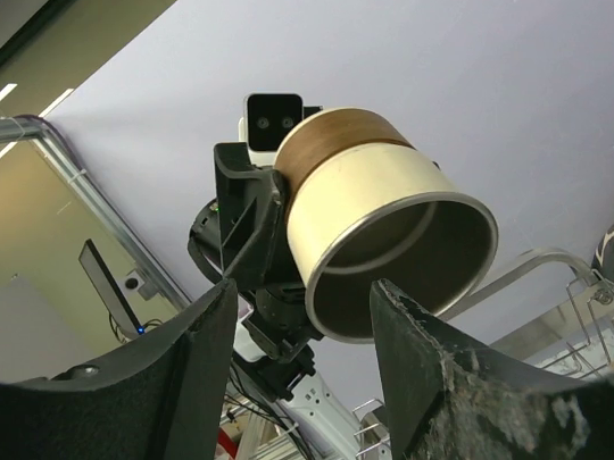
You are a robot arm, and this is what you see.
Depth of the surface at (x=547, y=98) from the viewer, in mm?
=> Approximately 745 millimeters.
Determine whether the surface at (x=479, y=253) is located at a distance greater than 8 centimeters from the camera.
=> Yes.
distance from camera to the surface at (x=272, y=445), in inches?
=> Approximately 45.0 inches.
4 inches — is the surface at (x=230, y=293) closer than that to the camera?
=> No.
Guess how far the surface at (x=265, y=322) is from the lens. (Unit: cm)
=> Approximately 37.9 centimeters.
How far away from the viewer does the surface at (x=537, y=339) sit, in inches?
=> Approximately 15.6 inches.
